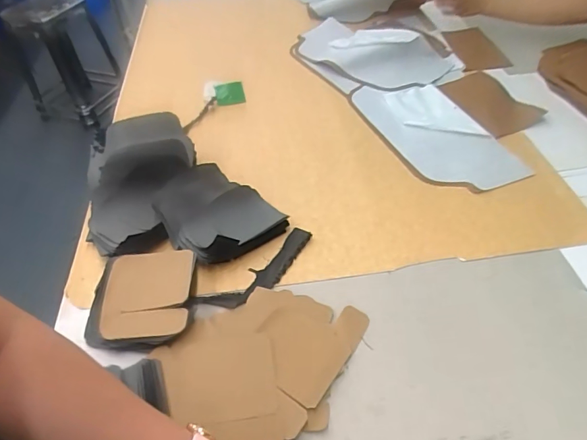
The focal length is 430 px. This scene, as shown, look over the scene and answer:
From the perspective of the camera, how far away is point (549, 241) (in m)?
0.62

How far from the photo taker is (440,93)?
88.6 centimetres

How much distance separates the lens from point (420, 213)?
675 mm

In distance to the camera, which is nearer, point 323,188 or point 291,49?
point 323,188

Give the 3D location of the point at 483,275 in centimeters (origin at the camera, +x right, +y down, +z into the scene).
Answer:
(26.4, 7.7, 59.6)

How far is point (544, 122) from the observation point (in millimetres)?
813

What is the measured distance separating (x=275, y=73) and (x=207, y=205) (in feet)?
1.63

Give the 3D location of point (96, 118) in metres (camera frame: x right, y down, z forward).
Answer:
(-1.000, -0.517, 2.205)

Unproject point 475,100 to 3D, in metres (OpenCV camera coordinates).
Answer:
(0.382, -0.250, 0.897)

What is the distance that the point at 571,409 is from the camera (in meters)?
0.48

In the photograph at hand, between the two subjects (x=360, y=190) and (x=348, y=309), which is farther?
(x=360, y=190)

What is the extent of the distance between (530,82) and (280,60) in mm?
558

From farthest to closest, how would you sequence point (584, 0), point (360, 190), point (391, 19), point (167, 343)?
point (391, 19) → point (584, 0) → point (360, 190) → point (167, 343)

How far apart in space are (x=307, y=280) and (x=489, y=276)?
9.88 inches

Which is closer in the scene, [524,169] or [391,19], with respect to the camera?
[524,169]

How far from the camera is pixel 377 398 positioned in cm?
49.2

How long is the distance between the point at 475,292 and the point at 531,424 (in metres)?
0.17

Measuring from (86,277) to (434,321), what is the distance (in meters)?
0.48

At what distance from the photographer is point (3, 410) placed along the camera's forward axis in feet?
1.02

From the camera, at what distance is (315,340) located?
0.52 meters

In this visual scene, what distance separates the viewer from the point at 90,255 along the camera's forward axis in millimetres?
631

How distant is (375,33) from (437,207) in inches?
22.59

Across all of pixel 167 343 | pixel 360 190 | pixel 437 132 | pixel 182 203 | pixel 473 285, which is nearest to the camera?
pixel 167 343
